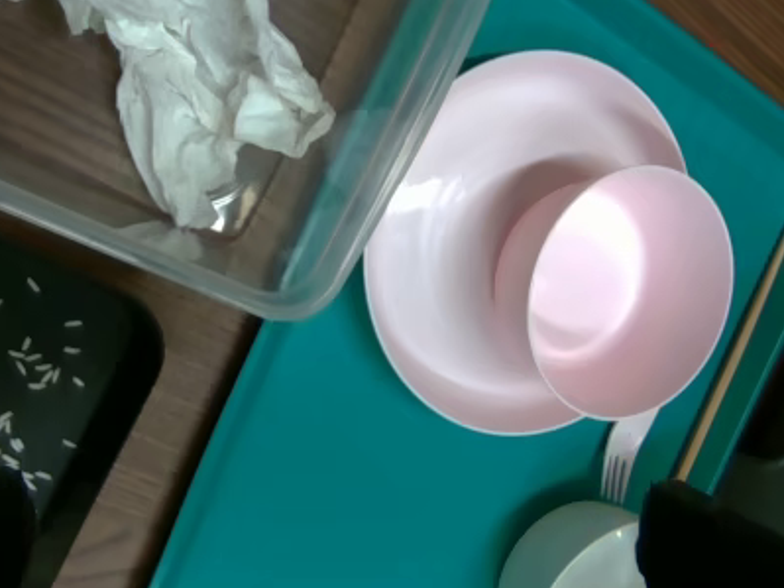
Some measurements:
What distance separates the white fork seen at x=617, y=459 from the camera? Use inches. 14.4
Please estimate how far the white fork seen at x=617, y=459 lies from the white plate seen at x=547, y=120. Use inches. 7.7
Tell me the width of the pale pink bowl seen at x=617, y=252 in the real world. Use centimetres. 11.2
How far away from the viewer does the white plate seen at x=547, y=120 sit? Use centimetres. 31.7
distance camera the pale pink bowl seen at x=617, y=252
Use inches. 13.5
